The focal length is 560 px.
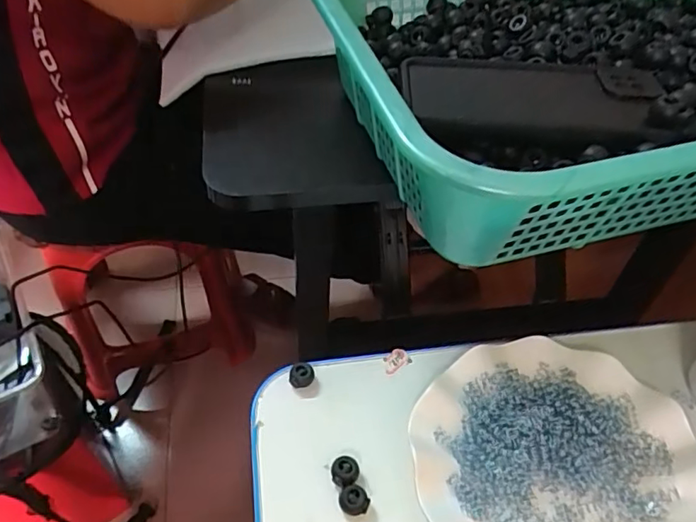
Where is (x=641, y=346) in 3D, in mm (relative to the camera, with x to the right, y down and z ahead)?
(234, 69, 455)

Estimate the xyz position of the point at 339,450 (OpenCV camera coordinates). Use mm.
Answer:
(-6, 128, 375)

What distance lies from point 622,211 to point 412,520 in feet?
0.745

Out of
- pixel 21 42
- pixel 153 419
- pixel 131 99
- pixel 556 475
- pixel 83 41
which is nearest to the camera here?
pixel 556 475

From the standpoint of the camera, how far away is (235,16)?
1.683ft

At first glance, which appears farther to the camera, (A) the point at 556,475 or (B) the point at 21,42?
(B) the point at 21,42

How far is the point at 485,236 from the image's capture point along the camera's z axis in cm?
31.6

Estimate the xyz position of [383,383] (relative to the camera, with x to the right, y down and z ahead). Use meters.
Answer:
(0.026, 0.090, 0.413)

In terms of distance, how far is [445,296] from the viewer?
1.262 m

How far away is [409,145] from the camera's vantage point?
270 mm

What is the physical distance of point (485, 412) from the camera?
380mm

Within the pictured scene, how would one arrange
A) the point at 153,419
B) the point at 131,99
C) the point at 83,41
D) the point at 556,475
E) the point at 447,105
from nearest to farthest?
the point at 447,105, the point at 556,475, the point at 83,41, the point at 131,99, the point at 153,419

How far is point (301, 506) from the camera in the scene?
346 millimetres

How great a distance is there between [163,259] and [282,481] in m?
0.859

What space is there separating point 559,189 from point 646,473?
222mm

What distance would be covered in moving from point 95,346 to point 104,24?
61.4 centimetres

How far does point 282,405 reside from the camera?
39.4 cm

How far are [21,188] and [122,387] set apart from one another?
574mm

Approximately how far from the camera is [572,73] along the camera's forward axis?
37.7 centimetres

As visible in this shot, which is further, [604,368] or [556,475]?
[604,368]

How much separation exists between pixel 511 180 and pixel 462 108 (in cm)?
8.0

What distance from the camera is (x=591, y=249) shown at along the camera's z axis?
0.570 m
